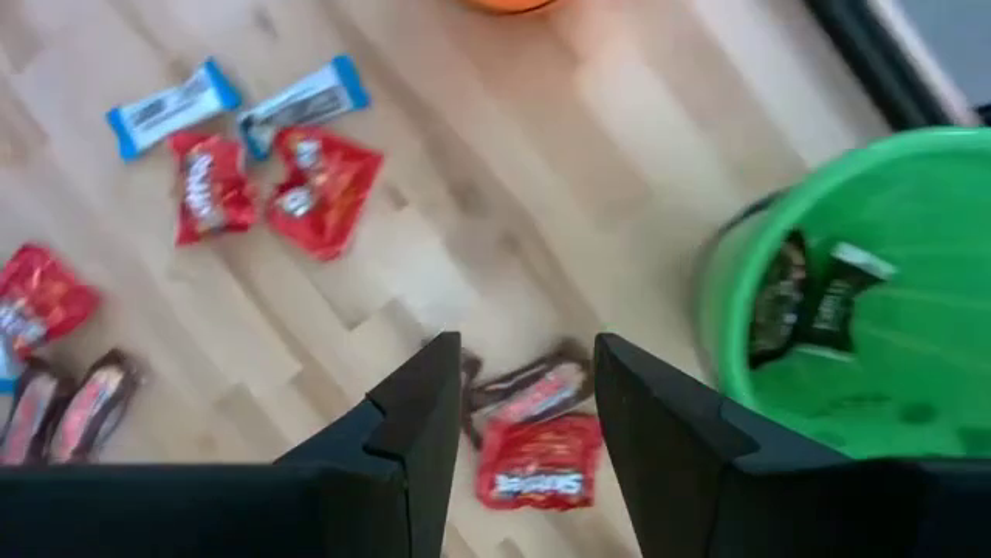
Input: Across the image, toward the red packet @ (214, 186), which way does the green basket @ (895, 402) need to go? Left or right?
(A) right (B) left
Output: B
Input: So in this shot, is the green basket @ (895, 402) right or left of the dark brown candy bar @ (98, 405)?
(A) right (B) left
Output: A
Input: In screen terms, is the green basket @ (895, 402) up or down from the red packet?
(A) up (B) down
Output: B
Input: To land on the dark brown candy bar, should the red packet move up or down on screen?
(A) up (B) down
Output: B
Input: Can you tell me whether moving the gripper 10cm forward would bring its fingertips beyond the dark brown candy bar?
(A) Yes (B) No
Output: B
